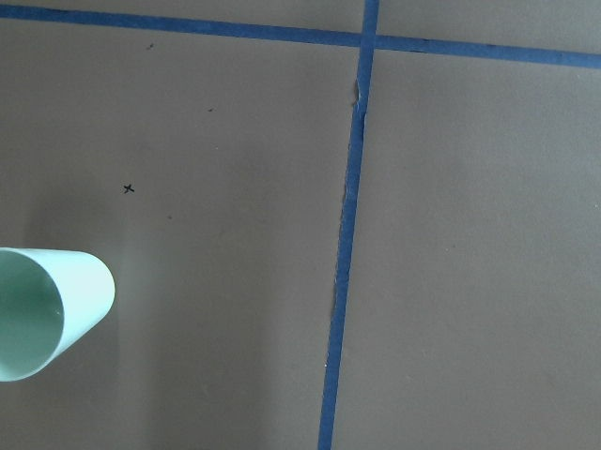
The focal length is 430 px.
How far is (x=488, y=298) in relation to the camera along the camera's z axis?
1.052 feet

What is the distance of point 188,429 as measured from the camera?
0.330m

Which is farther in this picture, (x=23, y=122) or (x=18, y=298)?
(x=23, y=122)

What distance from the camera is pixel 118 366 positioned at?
0.329 m

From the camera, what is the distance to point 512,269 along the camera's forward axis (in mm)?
319

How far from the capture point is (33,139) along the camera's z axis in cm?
32.6

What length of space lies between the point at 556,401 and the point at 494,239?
130 millimetres

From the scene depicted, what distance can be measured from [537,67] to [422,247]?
15.6cm

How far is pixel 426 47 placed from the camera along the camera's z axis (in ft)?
1.038

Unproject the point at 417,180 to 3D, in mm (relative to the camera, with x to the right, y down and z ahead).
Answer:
(85, -32, 319)

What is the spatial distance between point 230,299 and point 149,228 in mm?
81

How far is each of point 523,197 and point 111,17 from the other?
332 mm

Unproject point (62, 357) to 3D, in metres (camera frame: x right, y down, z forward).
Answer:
(-0.182, 0.102, 0.330)

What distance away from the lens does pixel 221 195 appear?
32.4 cm

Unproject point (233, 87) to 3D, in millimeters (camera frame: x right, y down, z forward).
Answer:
(-50, -101, 321)

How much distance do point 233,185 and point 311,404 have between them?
0.574 feet

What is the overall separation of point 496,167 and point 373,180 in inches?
3.54

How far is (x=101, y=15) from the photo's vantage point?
1.057 ft

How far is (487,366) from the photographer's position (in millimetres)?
322
